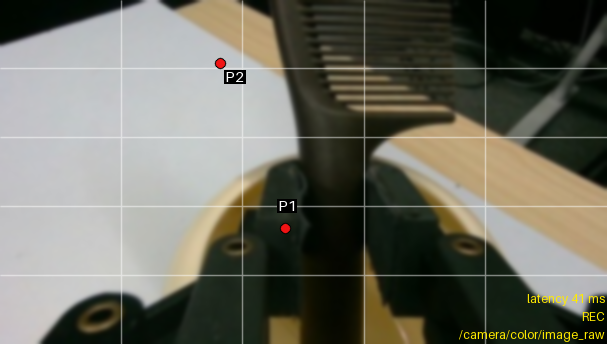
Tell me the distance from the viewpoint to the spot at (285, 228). 3.0 inches
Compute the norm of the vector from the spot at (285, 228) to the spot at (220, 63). 11.7 inches
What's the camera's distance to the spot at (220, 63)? 13.4 inches
